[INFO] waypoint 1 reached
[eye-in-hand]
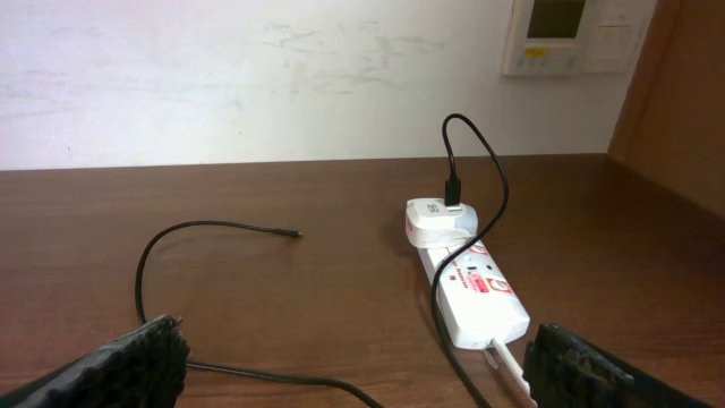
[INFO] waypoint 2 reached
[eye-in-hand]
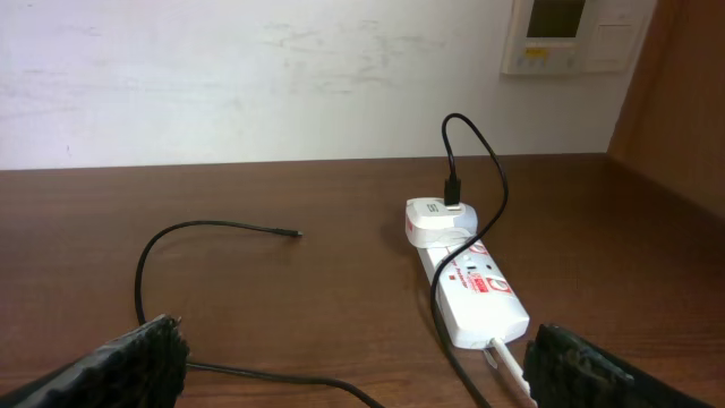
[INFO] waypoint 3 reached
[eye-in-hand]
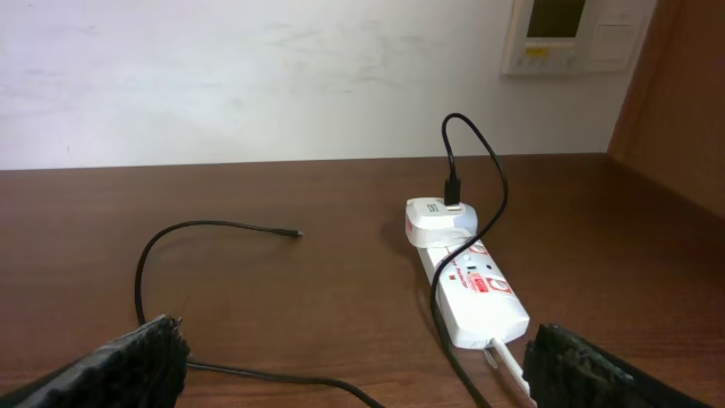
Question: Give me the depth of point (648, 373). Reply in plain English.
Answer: Roughly 28 cm.

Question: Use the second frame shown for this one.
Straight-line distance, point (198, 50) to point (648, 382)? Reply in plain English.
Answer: approx 60 cm

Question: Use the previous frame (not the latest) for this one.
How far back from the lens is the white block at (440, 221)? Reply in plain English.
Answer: I'd say 36 cm.

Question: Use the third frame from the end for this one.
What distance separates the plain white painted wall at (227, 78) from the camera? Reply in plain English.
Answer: I'd say 55 cm.

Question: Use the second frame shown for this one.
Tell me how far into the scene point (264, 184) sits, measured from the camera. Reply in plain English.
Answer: It's about 55 cm away.

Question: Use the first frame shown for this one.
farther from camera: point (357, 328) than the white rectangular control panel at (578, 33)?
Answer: No

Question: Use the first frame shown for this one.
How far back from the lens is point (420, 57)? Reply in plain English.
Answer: It's about 56 cm away.

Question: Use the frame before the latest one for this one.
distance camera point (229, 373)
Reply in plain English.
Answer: Somewhere near 27 cm.

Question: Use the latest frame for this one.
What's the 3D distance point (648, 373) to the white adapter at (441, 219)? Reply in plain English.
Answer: roughly 20 cm

